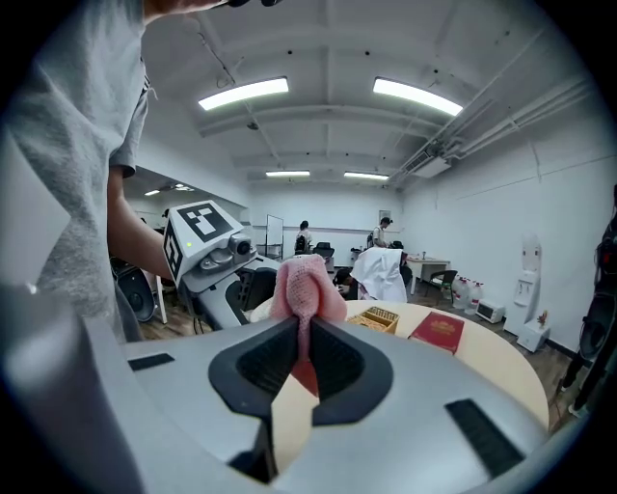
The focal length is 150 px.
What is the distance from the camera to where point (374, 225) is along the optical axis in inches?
192.33

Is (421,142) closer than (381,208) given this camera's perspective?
Yes

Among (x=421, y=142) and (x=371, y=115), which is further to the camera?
(x=421, y=142)

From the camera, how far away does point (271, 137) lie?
3.055 meters

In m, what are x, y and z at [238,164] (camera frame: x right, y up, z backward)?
(-2.200, 2.540, -4.018)

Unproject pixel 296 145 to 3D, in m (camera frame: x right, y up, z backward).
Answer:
(-0.306, 2.600, -3.369)

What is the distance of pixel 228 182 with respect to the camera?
12.568 feet

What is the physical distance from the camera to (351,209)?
16.131 ft

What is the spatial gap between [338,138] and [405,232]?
12.051 feet

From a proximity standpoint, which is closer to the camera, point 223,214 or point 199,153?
point 223,214

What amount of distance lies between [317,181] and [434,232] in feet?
12.872

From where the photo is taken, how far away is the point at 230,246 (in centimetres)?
16.0

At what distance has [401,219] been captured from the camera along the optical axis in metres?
4.698

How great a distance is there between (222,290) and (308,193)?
5.219 metres

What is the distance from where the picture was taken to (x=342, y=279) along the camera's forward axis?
81.04 inches

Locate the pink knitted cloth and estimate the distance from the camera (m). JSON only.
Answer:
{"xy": [305, 287], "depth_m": 0.106}

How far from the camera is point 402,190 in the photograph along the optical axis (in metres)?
4.589

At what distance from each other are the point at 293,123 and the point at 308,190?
2.565 m
